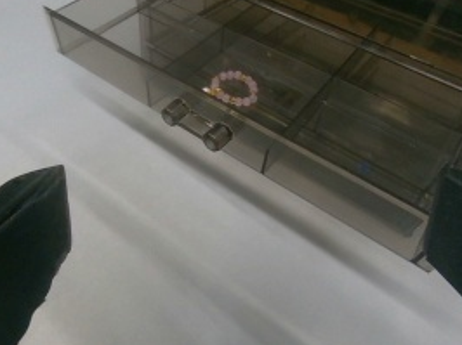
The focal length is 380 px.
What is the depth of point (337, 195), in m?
0.155
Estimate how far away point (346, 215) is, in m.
0.160
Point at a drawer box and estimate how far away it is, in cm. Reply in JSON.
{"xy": [372, 59], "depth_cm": 19.3}
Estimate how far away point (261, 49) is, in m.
0.229
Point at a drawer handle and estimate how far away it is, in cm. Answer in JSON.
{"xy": [214, 132], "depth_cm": 17.0}
